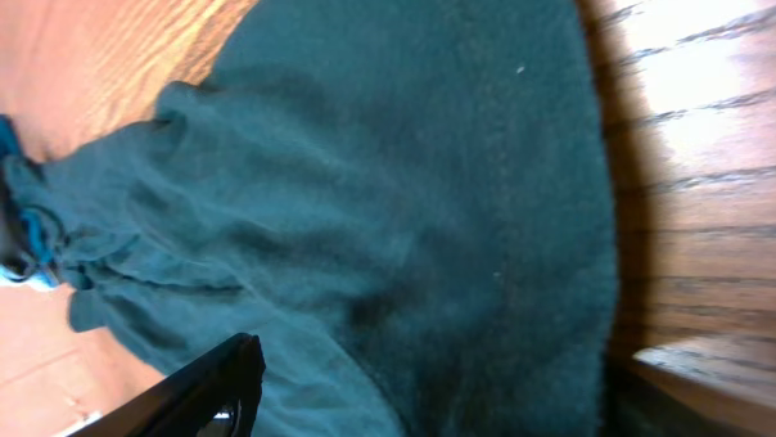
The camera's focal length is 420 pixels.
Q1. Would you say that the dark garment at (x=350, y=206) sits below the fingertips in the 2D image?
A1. No.

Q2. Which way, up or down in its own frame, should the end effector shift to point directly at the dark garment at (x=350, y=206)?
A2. The gripper should go up.

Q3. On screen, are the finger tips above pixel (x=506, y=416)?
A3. Yes.

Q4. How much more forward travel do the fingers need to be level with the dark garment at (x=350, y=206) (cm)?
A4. About 3.7 cm, forward only.

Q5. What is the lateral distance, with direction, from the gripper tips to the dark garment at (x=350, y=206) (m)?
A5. For the dark garment at (x=350, y=206): 0.017 m left.

